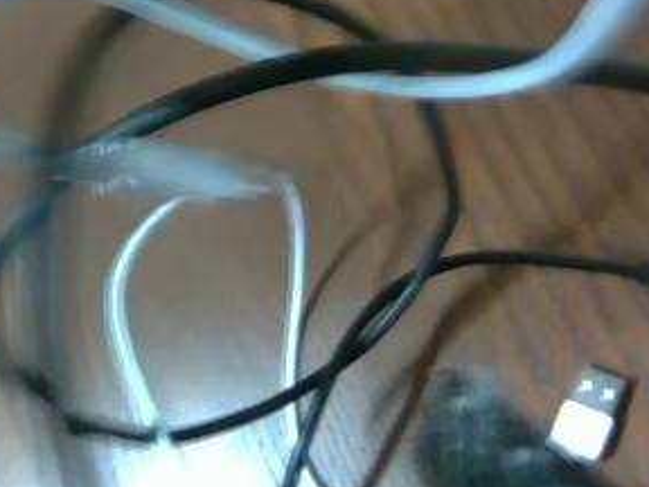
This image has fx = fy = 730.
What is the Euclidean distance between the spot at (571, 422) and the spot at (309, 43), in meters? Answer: about 0.175 m
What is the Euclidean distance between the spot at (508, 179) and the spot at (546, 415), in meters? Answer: about 0.080 m
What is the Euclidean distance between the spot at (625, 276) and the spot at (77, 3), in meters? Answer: about 0.287 m
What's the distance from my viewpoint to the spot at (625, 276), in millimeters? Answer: about 254 mm
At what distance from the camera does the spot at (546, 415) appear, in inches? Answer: about 9.9 in
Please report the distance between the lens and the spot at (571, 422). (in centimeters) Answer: about 24.6 cm
